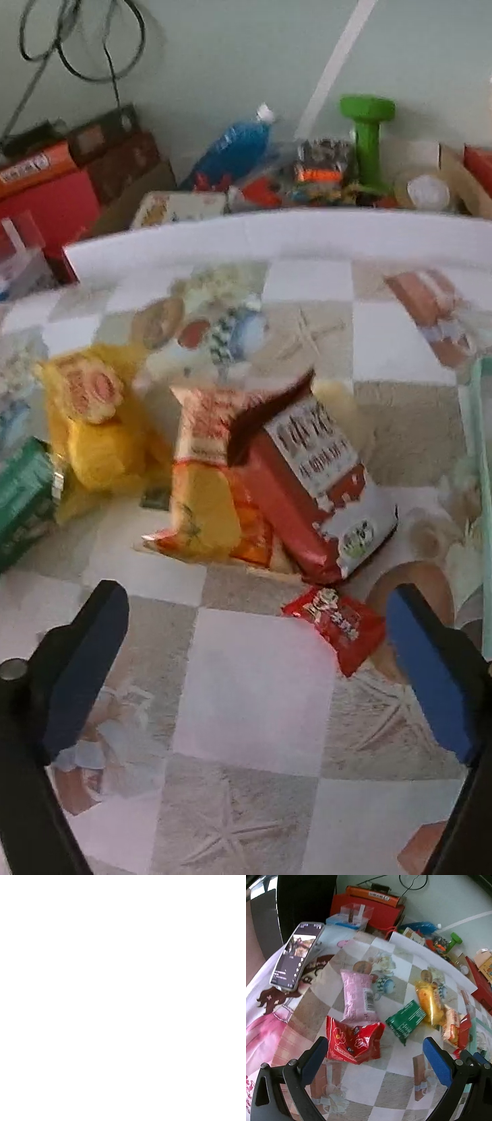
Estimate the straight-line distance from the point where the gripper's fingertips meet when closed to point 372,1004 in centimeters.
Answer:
6.1

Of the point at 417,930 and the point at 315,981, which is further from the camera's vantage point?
the point at 417,930

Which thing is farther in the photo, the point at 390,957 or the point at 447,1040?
the point at 390,957

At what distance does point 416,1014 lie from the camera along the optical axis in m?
0.20

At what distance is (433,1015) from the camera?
0.20 meters

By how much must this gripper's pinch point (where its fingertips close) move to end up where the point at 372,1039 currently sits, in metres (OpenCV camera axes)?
(-0.002, 0.007, 0.005)

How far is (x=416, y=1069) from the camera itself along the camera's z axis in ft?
0.55

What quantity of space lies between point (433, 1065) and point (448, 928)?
679 millimetres

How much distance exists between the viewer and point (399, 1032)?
17.6cm

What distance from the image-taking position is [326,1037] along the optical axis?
0.16 m

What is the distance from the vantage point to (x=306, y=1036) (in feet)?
0.49

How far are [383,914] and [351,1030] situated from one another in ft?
1.45

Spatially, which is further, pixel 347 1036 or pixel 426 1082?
pixel 426 1082

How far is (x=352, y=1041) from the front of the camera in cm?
13.7

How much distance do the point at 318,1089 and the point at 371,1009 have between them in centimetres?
15.1

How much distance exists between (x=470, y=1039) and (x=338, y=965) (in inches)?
15.75

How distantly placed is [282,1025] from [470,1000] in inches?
21.23

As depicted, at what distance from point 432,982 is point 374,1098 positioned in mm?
300

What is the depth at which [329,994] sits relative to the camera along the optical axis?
0.20 meters

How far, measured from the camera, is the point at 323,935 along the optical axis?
29.3 cm

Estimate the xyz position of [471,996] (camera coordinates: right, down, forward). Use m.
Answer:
(0.397, -0.015, 0.322)

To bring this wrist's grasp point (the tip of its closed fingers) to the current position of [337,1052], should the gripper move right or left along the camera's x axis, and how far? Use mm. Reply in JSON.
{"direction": "left", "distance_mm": 45}

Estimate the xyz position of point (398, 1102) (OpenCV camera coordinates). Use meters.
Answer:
(0.047, 0.174, 0.130)

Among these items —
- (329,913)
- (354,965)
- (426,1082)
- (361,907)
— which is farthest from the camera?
(329,913)

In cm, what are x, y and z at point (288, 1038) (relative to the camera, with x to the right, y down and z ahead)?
(-10.9, 5.2, 12.2)

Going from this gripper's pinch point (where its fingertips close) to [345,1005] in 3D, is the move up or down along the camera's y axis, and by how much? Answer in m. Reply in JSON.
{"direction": "up", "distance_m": 0.031}

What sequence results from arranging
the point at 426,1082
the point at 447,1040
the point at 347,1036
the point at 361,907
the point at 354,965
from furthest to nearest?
the point at 361,907 > the point at 354,965 > the point at 447,1040 > the point at 426,1082 > the point at 347,1036
